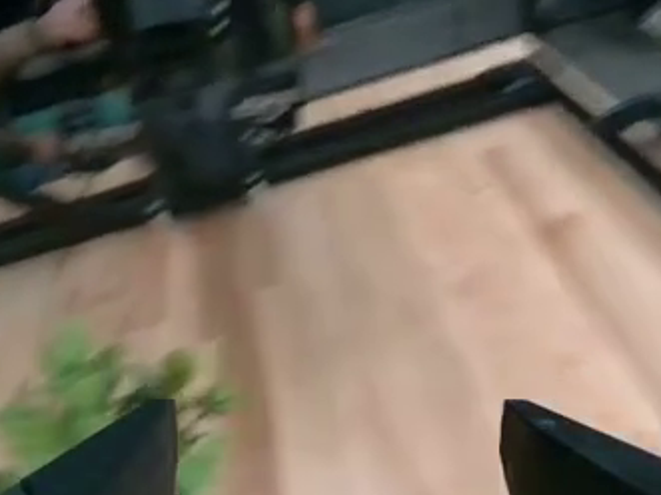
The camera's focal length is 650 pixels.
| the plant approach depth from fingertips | 0.136 meters |
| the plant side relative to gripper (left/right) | left |
